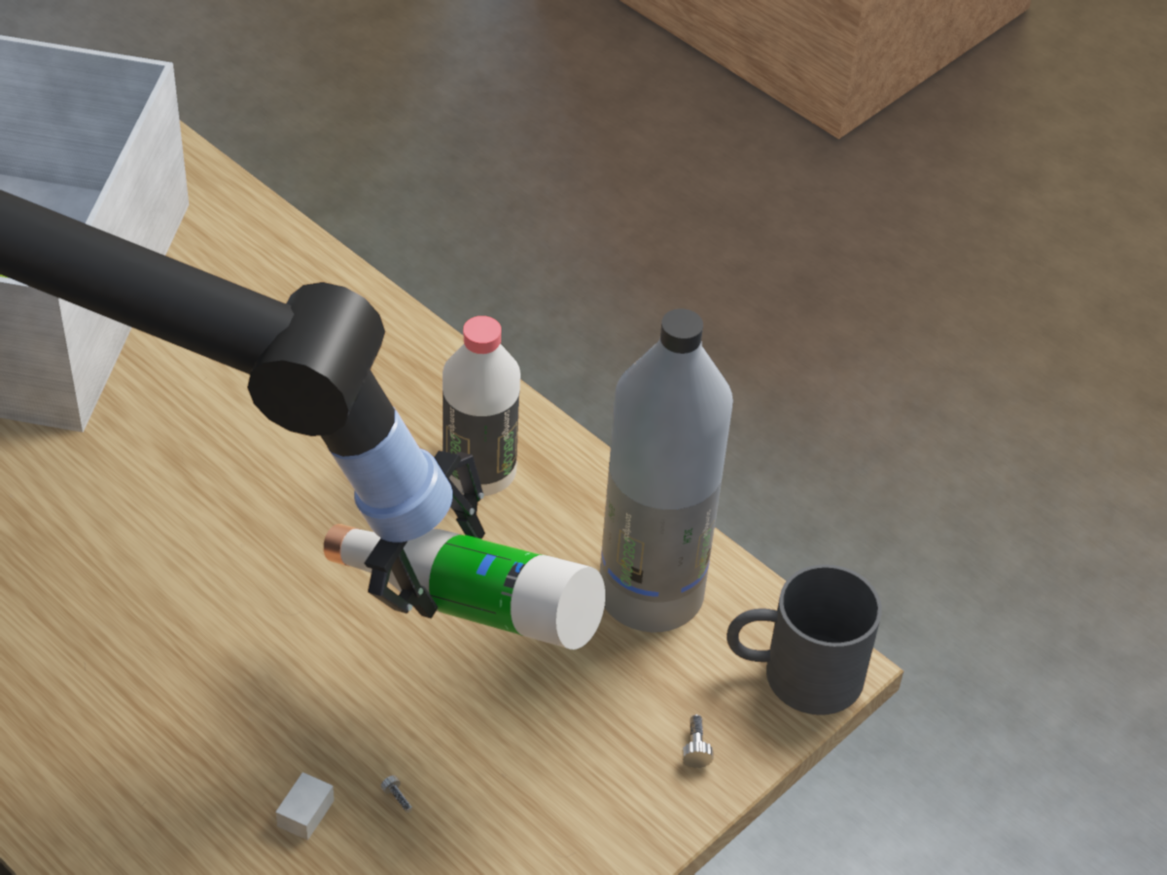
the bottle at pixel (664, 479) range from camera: 1.64 m
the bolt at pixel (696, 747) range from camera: 1.68 m
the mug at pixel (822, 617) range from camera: 1.76 m
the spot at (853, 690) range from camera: 1.72 m
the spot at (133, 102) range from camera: 2.00 m
